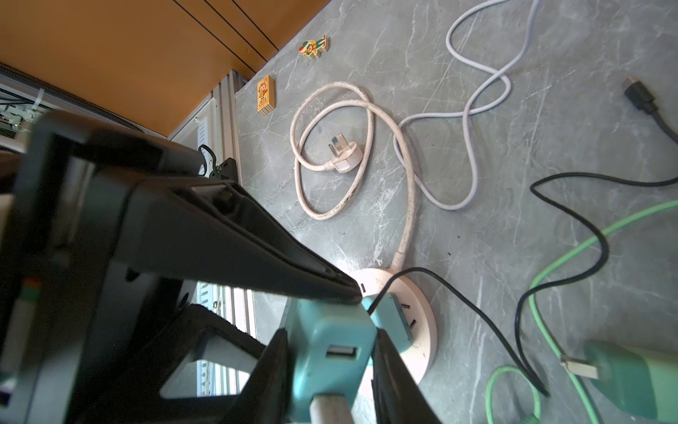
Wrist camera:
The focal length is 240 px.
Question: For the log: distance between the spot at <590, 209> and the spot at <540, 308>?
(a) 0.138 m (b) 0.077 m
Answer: (b) 0.077 m

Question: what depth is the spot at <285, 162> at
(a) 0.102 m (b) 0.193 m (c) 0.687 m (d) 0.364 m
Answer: (d) 0.364 m

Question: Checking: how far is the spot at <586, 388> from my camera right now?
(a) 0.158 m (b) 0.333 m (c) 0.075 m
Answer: (a) 0.158 m

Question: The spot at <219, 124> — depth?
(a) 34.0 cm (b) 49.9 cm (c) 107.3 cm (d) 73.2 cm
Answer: (b) 49.9 cm

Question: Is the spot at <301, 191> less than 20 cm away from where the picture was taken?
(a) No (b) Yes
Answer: (a) No

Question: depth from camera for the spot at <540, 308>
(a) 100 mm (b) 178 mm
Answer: (b) 178 mm

